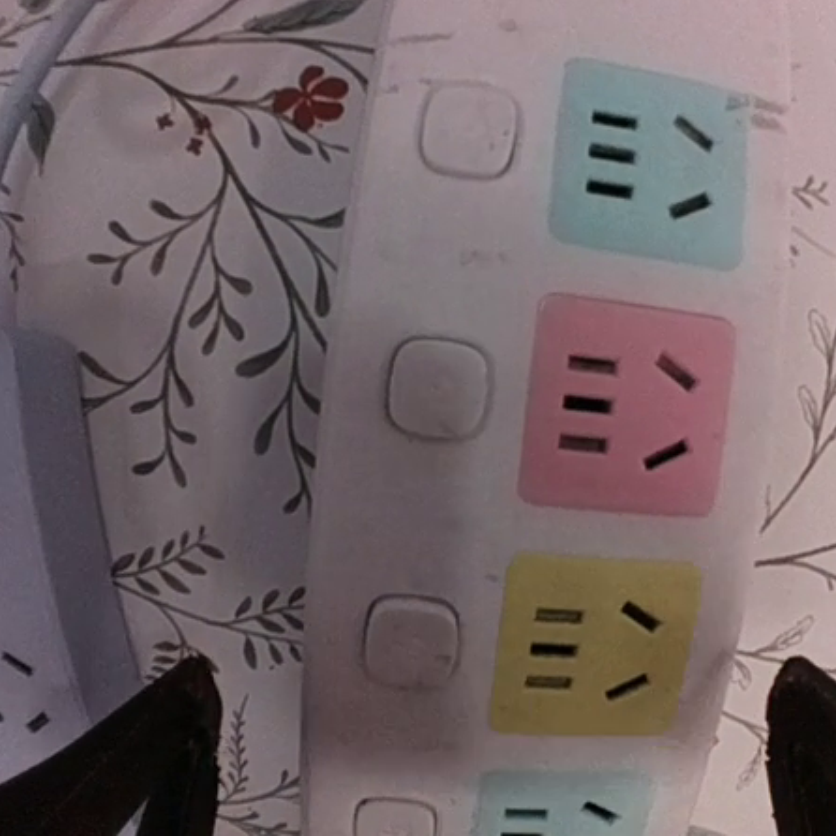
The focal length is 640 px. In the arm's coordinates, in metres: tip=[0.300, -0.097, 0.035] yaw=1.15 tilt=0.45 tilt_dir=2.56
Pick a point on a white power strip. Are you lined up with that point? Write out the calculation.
White power strip: pixel (550, 387)
Going straight down, the gripper lands at: (490, 690)
Error right in the picture: about 0.008 m
Error up in the picture: about 0.052 m
Picture right, in the arm's axes = (cos(yaw), sin(yaw)) = (cos(1.15), sin(1.15)) = (0.408, 0.913)
Picture up, in the arm's axes = (-sin(yaw), cos(yaw)) = (-0.913, 0.408)
Move = error right * picture right + error up * picture up = 0.008 * (0.408, 0.913) + 0.052 * (-0.913, 0.408) = (-0.044, 0.029) m
Goal = tip + move = (0.300, -0.097) + (-0.044, 0.029) = (0.256, -0.068) m
Length of the move = sqrt((-0.044)^2 + 0.029^2) = 0.053 m
Lined up (within 0.02 m)? 0.053 >= 0.02, so no
